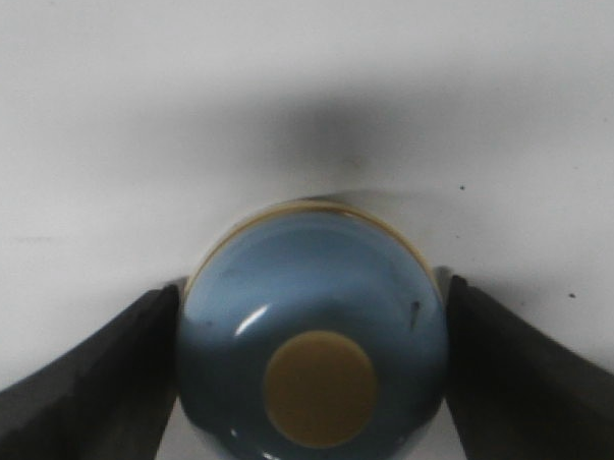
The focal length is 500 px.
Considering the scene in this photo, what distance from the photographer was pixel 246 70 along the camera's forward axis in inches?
4.99

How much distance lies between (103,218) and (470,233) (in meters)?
0.094

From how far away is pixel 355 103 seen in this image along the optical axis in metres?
0.128

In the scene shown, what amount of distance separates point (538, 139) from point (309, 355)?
3.35 inches

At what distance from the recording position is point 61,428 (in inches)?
2.86

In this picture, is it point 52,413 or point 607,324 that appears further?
point 607,324

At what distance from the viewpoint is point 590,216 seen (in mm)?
130

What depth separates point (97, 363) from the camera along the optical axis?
83 mm

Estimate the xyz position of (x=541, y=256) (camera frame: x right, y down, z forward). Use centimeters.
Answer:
(6.1, 0.7, 13.1)

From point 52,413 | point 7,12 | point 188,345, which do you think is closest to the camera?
point 52,413

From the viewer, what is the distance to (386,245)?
103mm

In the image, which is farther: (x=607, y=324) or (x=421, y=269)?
(x=607, y=324)

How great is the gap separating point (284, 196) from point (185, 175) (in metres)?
0.026

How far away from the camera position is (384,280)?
0.317ft

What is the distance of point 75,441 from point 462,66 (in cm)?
11.6

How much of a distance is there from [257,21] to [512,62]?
0.219 ft

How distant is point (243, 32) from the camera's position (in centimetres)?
12.6

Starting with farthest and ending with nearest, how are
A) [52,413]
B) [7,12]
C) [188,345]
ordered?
1. [7,12]
2. [188,345]
3. [52,413]

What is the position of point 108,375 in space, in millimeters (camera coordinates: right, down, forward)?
(-33, 24, 84)

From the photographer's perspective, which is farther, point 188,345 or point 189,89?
point 189,89

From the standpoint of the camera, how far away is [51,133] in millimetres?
127

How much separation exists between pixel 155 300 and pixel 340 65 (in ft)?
0.240

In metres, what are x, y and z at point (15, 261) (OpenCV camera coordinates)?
(-0.074, 0.008, 0.129)
